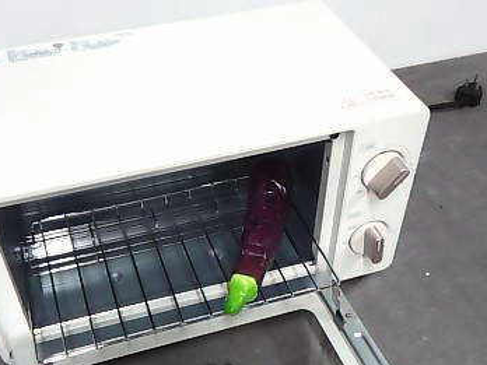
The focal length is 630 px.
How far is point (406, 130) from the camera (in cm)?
48.1
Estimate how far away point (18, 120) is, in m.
0.47
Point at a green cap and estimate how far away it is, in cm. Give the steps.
Position in the image: (242, 285)
Edges: (238, 312), (245, 274)
Size in pixels = sqrt((245 - 238)^2 + (312 - 274)^2) = 39 px
Actual size: about 3.1 cm
Depth = focal length * actual size / size in pixels = 630 * 3.1 / 39 = 50.1 cm
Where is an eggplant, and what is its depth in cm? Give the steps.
Position in the image: (270, 176)
Edges: (242, 234), (281, 242)
Size in pixels = sqrt((281 - 242)^2 + (242 - 234)^2) = 40 px
Actual size: about 3.3 cm
Depth = focal length * actual size / size in pixels = 630 * 3.3 / 40 = 52.0 cm
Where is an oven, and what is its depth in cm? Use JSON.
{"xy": [100, 155], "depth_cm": 44.0}
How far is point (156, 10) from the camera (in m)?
0.76
